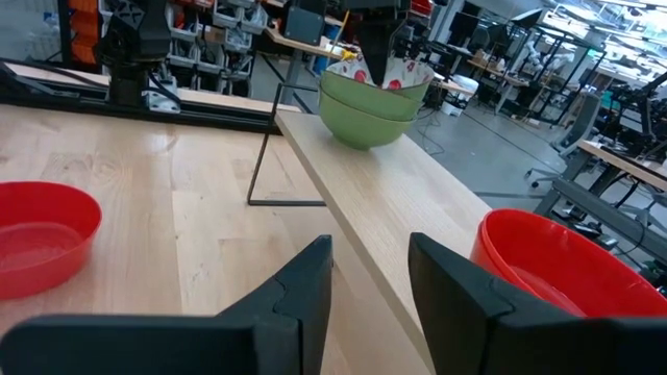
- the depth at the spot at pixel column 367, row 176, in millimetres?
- 340 millimetres
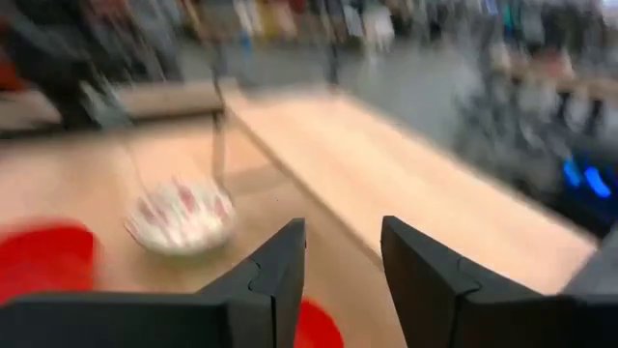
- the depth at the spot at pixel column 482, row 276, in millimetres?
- 64 millimetres
